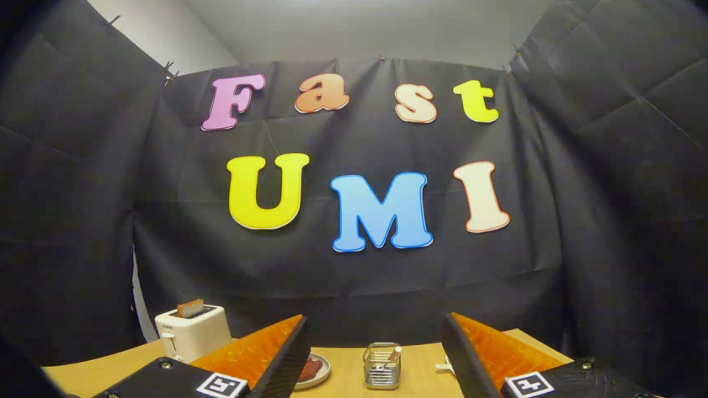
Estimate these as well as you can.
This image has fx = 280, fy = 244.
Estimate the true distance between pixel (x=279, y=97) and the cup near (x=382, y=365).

about 1145 millimetres

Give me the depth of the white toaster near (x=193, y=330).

about 509 millimetres

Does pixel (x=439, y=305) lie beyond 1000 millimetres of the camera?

no

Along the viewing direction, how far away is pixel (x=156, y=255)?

about 917 millimetres

